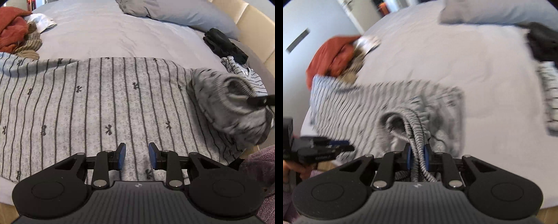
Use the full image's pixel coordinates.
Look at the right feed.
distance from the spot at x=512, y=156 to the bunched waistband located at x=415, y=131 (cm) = 22.3
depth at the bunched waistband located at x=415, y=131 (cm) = 12.7
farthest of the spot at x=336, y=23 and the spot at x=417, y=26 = spot at x=336, y=23
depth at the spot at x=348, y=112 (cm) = 43.6
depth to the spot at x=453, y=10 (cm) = 51.6
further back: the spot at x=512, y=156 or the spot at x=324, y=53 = spot at x=324, y=53
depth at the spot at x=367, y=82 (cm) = 50.3
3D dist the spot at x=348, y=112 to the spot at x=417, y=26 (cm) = 62.8
